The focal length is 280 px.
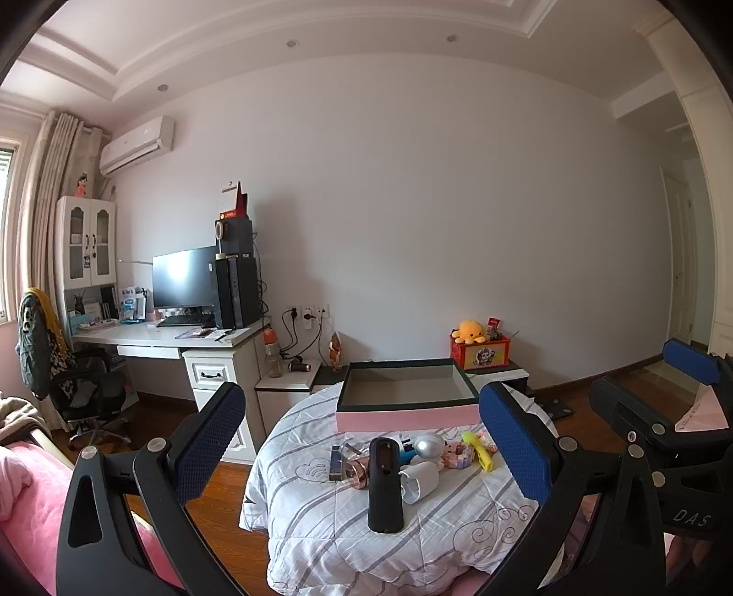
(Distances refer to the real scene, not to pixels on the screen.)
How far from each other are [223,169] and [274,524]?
1944 millimetres

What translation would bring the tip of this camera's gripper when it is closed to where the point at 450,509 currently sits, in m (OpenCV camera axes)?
(0.118, 0.235, 0.150)

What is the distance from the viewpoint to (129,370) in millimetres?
1777

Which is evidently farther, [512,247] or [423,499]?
[512,247]

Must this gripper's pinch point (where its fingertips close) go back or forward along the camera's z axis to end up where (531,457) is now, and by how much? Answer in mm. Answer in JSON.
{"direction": "back", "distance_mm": 65}

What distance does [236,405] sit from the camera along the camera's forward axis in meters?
0.098

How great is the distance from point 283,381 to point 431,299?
973 millimetres

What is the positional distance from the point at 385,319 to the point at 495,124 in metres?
1.557

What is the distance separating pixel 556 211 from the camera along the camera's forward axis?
5.115ft

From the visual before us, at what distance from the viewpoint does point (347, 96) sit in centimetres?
151.9

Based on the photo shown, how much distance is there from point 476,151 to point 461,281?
0.876 m

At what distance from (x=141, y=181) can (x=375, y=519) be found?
2.554m

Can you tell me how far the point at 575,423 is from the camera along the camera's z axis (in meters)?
1.300

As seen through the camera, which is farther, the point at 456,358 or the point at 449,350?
the point at 449,350

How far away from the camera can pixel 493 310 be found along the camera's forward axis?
1.655 metres

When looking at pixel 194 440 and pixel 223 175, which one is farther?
pixel 223 175

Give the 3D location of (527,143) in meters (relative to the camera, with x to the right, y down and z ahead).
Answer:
(1.190, -1.122, 1.510)

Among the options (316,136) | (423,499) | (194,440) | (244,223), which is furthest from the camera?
(316,136)

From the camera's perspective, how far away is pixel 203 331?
51.65 inches

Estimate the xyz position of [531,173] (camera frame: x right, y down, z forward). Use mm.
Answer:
(1182, -885, 1538)

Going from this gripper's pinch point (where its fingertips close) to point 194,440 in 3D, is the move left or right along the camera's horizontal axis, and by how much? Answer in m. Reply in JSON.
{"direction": "left", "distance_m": 0.052}

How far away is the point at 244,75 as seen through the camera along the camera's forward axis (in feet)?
4.918

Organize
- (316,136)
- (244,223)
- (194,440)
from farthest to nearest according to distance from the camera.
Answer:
(316,136)
(244,223)
(194,440)

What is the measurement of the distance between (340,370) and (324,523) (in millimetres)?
1362

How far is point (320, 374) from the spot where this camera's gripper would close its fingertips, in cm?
151.6

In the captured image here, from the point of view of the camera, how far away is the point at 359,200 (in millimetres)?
1602

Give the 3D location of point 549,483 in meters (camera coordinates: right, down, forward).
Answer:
(0.054, 0.052, 0.054)
